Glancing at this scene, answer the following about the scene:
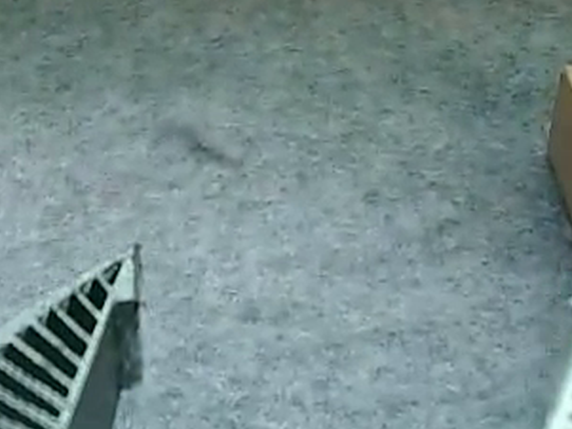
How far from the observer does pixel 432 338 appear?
276mm

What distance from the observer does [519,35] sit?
368 mm

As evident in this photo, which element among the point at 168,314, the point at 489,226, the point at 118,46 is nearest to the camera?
the point at 168,314

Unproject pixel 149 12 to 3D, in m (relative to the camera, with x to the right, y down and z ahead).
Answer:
(-0.062, -0.092, 0.383)

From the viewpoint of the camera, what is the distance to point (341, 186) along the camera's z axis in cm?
31.6

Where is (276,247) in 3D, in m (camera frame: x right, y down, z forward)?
(-0.003, 0.011, 0.297)

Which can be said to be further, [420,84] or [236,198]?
[420,84]

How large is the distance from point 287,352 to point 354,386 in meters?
0.022

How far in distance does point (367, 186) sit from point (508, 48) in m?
0.097

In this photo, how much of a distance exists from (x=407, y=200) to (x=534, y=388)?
7.6 centimetres

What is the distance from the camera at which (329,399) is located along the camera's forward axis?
263mm

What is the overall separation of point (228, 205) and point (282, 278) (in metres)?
0.037

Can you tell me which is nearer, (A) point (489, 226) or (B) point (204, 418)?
(B) point (204, 418)

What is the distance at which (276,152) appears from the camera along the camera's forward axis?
12.83 inches

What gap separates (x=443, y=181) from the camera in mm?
317

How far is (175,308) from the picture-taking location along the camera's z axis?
282 mm

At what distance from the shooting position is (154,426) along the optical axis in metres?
0.256

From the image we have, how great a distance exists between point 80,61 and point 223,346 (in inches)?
6.12

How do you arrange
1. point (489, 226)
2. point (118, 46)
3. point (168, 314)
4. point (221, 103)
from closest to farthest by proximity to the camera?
point (168, 314), point (489, 226), point (221, 103), point (118, 46)

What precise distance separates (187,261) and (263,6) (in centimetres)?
14.5

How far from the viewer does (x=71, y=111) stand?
1.125 ft

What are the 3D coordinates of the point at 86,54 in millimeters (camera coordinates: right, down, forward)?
(-87, -70, 365)

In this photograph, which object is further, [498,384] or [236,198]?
[236,198]
